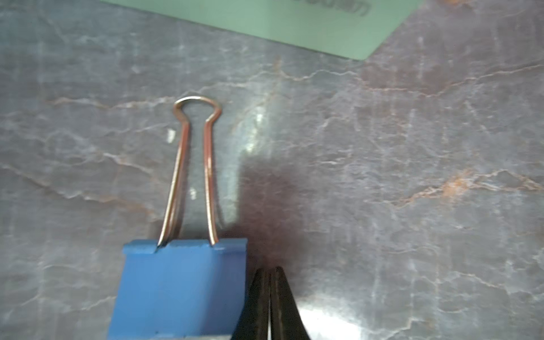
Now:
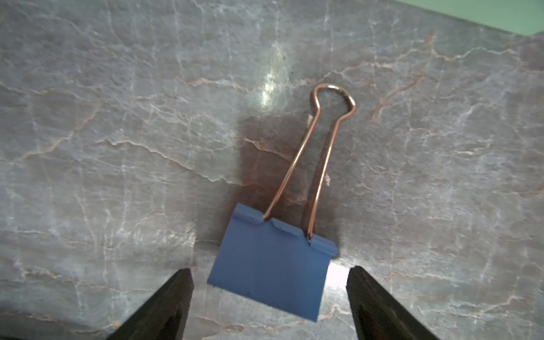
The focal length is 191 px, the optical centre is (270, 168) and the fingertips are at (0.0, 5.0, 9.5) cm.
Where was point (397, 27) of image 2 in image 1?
[246, 53]
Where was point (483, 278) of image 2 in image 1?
[375, 298]
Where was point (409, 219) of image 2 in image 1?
[283, 232]
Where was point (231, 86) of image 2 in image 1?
[92, 104]
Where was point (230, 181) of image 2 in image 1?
[88, 197]
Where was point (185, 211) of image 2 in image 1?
[36, 232]
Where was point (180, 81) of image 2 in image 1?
[41, 100]
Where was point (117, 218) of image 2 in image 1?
out of view
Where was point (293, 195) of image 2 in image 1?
[157, 210]
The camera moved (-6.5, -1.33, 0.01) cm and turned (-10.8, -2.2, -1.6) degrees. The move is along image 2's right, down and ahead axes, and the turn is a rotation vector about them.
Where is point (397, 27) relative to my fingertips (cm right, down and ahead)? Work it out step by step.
Same point in image 1: (246, 53)
Lens distortion: small
Without the rotation = (246, 53) rotated by (10.8, 2.2, 1.6) degrees = (255, -3)
Shift in x = 255 − 397 = -142 px
Pixels from centre = 255 − 270 = -15 px
Depth = (focal length × move right − pixels from centre × move ahead) / shift = (191 × (-6.5) − (-15) × 0.01) / (-142) = (-1241.5 − (-0.15)) / (-142) = -1241.35 / (-142) = 8.7 cm
Right of the camera ≈ 5.9 cm
Down from the camera ≈ -6.1 cm
Offset = (right, down, depth) − fingertips = (5.9, -6.1, 8.7) − (0.0, 5.0, 9.5) = (5.9, -11.1, -0.8) cm
Between the fingers? no
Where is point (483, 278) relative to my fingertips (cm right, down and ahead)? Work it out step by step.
Same point in image 1: (375, 298)
Lens distortion: small
Without the rotation = (375, 298) rotated by (10.8, 2.2, 1.6) degrees = (370, 255)
Shift in x = 370 − 483 = -113 px
Pixels from centre = 370 − 270 = 100 px
Depth = (focal length × move right − pixels from centre × move ahead) / shift = (191 × (-6.5) − 100 × 0.01) / (-113) = (-1241.5 − 1) / (-113) = -1242.5 / (-113) = 11.0 cm
Right of the camera ≈ 12.4 cm
Down from the camera ≈ 6.0 cm
Offset = (right, down, depth) − fingertips = (12.4, 6.0, 11.0) − (0.0, 5.0, 9.5) = (12.4, 1.0, 1.5) cm
Between the fingers? no
